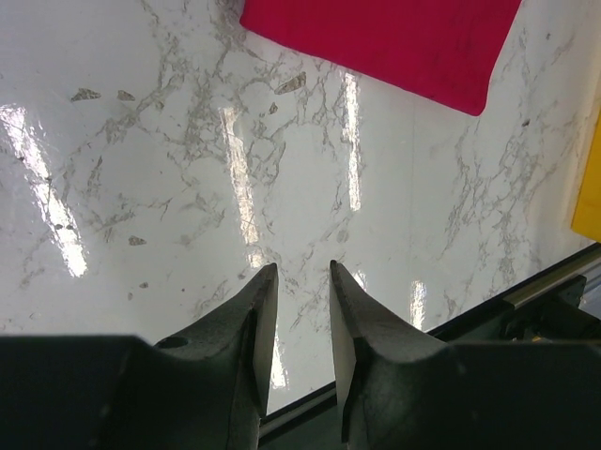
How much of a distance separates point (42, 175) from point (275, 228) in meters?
0.153

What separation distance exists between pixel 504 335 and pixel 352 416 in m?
0.543

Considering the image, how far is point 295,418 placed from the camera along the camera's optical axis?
1.257 ft

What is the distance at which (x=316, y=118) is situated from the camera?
0.893 feet

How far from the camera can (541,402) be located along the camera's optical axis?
0.030m

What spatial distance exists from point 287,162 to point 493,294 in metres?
0.367

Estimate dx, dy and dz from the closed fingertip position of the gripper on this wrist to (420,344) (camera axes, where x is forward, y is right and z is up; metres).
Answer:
(-0.077, 0.024, -0.005)

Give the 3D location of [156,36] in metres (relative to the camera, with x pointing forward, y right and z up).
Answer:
(0.206, -0.085, 0.108)

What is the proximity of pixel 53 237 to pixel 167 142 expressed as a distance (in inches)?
3.45

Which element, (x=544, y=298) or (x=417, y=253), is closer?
(x=417, y=253)

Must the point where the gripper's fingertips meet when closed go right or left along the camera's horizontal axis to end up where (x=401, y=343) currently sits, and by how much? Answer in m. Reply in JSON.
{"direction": "right", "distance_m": 0.021}

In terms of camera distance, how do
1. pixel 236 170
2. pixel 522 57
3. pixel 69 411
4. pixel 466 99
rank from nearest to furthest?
pixel 69 411
pixel 236 170
pixel 466 99
pixel 522 57

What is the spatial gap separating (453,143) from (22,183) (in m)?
0.337

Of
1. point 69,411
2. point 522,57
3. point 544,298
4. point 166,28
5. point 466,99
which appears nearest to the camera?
point 69,411

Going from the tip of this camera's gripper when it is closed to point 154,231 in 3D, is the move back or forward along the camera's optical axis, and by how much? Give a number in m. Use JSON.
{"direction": "forward", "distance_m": 0.094}

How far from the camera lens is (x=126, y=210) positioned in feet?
0.758

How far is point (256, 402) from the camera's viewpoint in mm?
91

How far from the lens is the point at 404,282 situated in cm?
38.8

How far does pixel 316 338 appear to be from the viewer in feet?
1.163

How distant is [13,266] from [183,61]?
0.512ft

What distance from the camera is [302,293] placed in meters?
0.325

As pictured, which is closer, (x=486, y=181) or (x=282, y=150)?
(x=282, y=150)

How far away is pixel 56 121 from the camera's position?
0.198 metres

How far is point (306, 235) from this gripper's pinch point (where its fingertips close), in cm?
15.6

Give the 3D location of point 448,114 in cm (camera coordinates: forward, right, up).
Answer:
(33.3, 13.0, 10.2)

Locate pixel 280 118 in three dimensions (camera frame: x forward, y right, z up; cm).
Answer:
(25.8, -1.8, 7.6)

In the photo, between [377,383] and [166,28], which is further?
[166,28]
